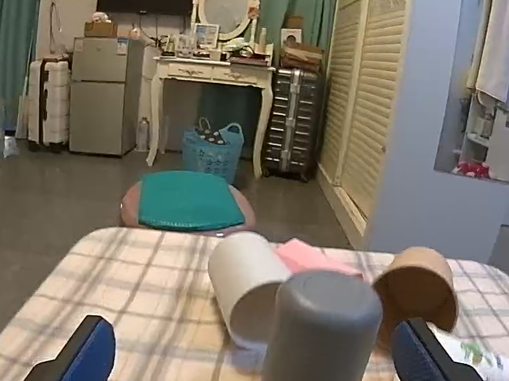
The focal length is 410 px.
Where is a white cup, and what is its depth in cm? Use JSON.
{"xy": [247, 271], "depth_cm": 33.3}
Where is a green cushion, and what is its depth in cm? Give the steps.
Location: (173, 199)
Edges: (139, 200), (235, 200)
Size in pixels = 235 - 139 = 96 px
True size: about 18.5 cm
Depth = focal length * true size / size in pixels = 410 * 18.5 / 96 = 79.0 cm
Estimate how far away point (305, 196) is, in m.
2.424
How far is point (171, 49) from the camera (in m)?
2.605
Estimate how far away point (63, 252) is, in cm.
143.6
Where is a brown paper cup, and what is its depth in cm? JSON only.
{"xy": [413, 286], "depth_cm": 36.1}
